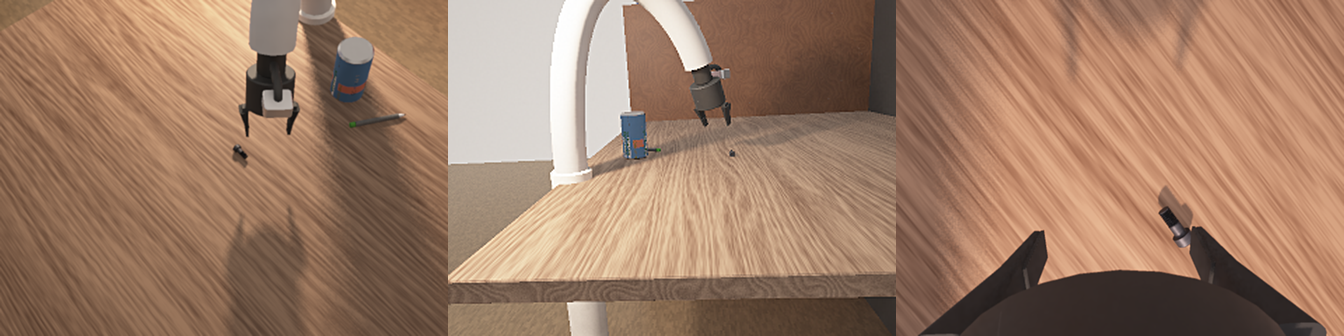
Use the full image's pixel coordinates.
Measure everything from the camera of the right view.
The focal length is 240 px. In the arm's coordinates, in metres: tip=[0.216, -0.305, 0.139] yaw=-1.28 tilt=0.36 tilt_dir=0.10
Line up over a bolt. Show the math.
Bolt: pixel (1176, 227)
Going straight down, the gripper lands at: (1111, 213)
Gap right in the image ≈ 0.048 m
Gap up in the image ≈ -0.010 m
Image right, in the arm's axes = (cos(yaw), sin(yaw)) = (cos(-1.28), sin(-1.28)) = (0.287, -0.958)
Image up, in the arm's axes = (-sin(yaw), cos(yaw)) = (0.958, 0.287)
Move = gap right · image right + gap up · image up = 0.048 · (0.287, -0.958) + (-0.010) · (0.958, 0.287) = (0.004, -0.049) m
New position = tip + move = (0.216, -0.305) + (0.004, -0.049) = (0.220, -0.354) m
Length of the move = √(0.004² + (-0.049)²) = 0.049 m
Already lined up (within 0.02 m)? 0.049 ≥ 0.02, so no
